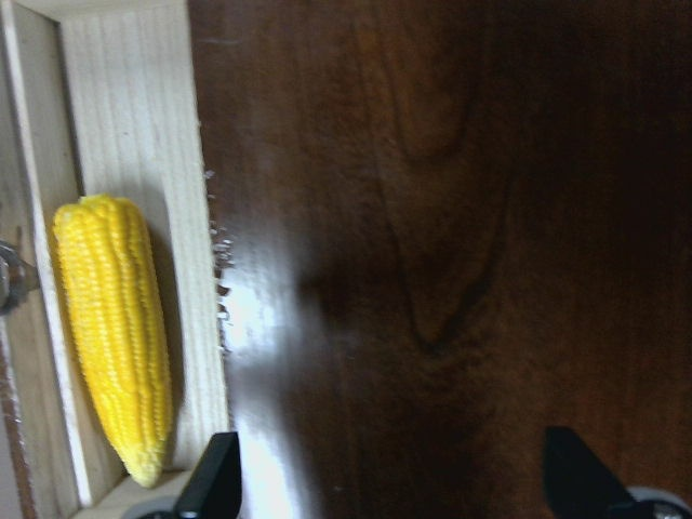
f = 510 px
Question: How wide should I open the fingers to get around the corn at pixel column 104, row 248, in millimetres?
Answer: My estimate is 43 millimetres.

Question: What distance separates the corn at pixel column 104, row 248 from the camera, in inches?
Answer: It's 9.7 inches away.

